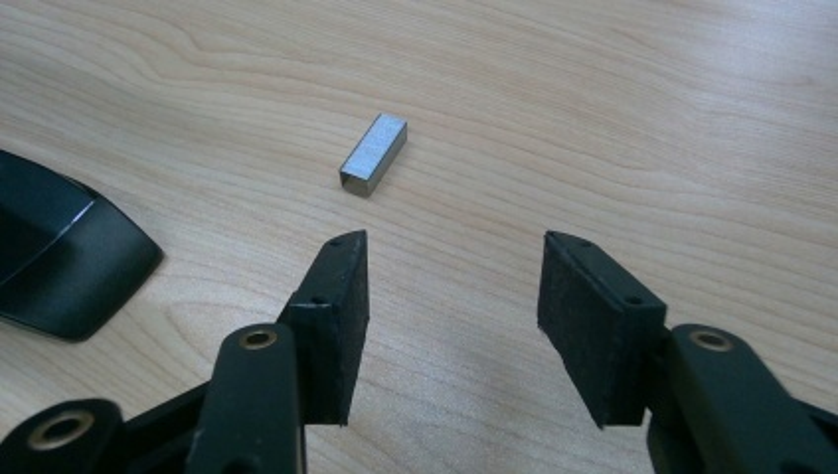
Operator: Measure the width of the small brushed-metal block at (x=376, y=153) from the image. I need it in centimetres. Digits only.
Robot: 1.5
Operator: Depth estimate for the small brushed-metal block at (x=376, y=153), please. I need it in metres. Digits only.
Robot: 0.166
